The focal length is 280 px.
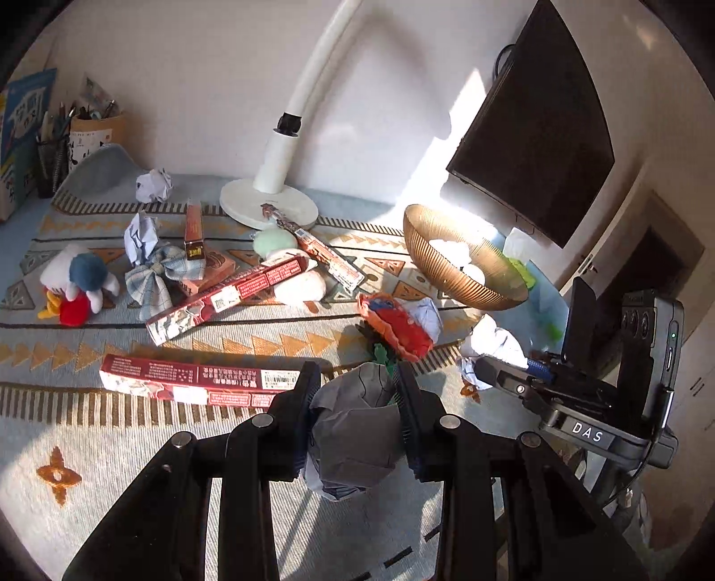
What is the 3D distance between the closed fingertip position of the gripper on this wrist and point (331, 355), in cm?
12.2

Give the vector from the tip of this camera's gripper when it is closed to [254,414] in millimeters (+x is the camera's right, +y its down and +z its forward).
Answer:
(-72, 49, 48)

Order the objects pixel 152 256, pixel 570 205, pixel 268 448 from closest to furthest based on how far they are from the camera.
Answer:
pixel 268 448, pixel 152 256, pixel 570 205

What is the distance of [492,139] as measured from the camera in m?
0.444

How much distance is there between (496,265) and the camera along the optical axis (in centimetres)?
51.7

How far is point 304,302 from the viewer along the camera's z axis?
0.924 feet

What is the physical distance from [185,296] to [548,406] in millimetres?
300

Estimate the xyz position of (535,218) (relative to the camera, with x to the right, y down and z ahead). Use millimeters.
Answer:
(580, -257, 719)

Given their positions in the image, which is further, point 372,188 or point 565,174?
point 565,174

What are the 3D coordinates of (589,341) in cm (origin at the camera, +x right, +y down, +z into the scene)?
(41.4, 7.6, 34.9)

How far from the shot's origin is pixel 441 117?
0.485 metres

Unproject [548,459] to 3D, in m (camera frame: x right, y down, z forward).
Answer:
(0.055, 0.046, 0.053)

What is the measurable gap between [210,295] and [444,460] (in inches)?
7.87

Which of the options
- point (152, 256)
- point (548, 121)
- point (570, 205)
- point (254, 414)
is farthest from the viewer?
point (570, 205)

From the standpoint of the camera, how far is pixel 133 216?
0.843 feet

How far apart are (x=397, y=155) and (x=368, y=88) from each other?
0.170 meters

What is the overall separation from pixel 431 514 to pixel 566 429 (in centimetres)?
12.6

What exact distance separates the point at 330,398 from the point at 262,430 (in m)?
0.032

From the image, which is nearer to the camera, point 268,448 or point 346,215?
point 268,448

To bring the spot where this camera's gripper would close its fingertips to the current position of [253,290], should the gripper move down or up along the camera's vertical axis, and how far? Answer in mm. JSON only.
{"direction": "up", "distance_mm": 41}

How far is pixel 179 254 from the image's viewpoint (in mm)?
211

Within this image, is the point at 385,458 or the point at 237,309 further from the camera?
the point at 237,309

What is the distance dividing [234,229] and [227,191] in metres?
0.082

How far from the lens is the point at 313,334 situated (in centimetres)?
25.8

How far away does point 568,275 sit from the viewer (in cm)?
155.1

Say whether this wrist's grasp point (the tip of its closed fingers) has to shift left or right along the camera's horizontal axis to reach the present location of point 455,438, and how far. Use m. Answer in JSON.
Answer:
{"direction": "right", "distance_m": 0.029}

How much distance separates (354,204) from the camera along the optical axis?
540 millimetres
